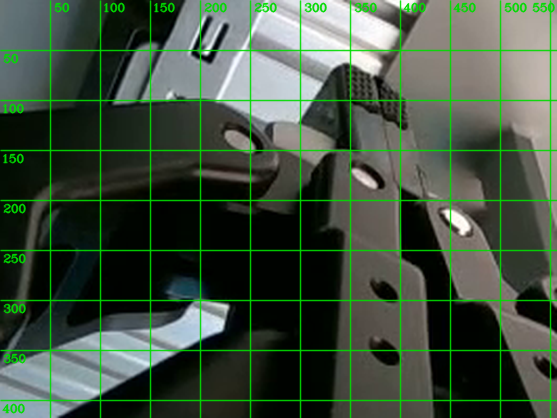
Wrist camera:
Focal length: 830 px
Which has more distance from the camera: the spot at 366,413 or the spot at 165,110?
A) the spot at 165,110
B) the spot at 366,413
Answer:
A) the spot at 165,110
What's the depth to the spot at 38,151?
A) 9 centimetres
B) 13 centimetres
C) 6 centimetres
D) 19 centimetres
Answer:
A) 9 centimetres
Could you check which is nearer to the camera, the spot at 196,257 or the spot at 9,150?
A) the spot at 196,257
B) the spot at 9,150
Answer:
B) the spot at 9,150
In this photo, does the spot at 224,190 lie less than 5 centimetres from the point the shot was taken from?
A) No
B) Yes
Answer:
A) No
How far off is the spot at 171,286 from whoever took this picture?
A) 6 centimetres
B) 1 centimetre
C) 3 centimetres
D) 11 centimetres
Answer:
D) 11 centimetres
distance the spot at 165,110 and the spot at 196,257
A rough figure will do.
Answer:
2 centimetres.
